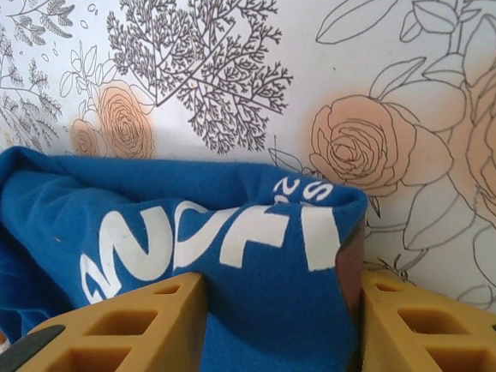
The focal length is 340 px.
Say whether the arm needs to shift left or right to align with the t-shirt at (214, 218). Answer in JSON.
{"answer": "left"}

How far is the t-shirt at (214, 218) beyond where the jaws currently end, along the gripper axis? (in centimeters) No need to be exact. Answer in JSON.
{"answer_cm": 1}

